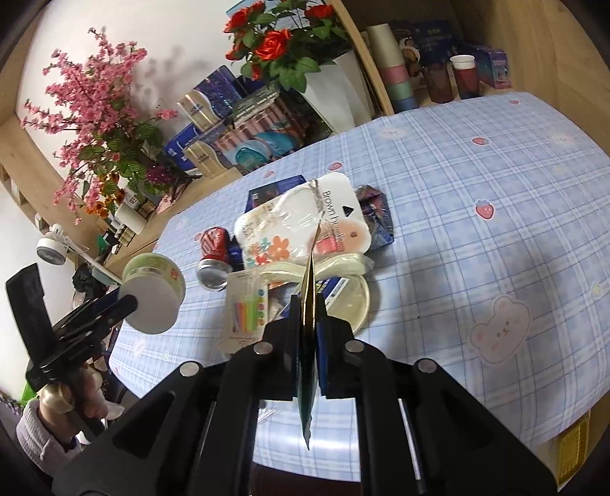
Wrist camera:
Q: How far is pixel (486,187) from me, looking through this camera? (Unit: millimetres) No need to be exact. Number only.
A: 228
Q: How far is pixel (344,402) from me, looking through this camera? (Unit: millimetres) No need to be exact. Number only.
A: 177
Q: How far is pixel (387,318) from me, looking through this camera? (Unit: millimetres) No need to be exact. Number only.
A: 209
